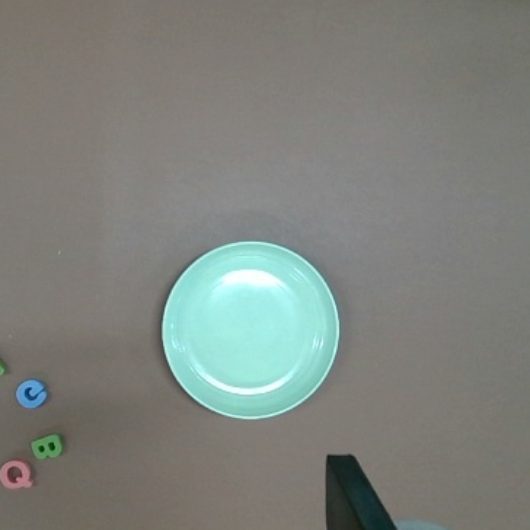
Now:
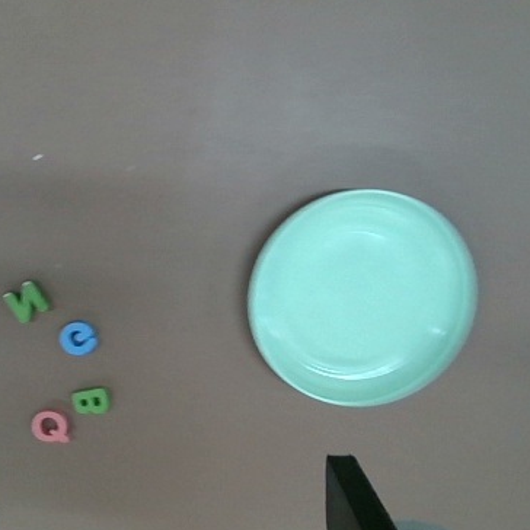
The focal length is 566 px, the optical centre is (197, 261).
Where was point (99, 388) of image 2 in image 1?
[53, 434]
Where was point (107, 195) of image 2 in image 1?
[42, 276]
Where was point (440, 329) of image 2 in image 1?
[320, 345]
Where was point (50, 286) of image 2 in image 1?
[4, 353]
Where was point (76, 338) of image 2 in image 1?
[30, 393]
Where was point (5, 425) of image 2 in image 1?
out of view
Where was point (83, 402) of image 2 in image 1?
[41, 448]
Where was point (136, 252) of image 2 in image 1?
[70, 317]
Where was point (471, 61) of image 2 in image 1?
[300, 141]
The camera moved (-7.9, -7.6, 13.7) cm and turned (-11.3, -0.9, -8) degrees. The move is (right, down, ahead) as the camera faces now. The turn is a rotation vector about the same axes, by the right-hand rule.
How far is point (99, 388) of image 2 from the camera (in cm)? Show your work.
In image 1: (53, 434)
Lens distortion: small
Corrected for the turn = (53, 434) rotated by (11.3, 0.9, 8) degrees = (53, 297)
Shift in y = 297 - 388 = -91 px
Pixels from centre = 297 - 261 = 36 px
Depth = (focal length * move down - pixels from centre * move ahead) / shift = (566 * (-7.6) - 36 * 13.7) / (-91) = (-4301.6 - 493.2) / (-91) = -4794.8 / (-91) = 52.7 cm
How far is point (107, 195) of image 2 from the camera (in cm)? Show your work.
In image 1: (42, 276)
Lens distortion: small
Corrected for the turn = (42, 276) rotated by (11.3, 0.9, 8) degrees = (56, 142)
Shift in y = 142 - 195 = -53 px
Pixels from centre = 142 - 261 = -119 px
Depth = (focal length * move down - pixels from centre * move ahead) / shift = (566 * (-7.6) - (-119) * 13.7) / (-53) = (-4301.6 - (-1630.3)) / (-53) = -2671.3 / (-53) = 50.4 cm
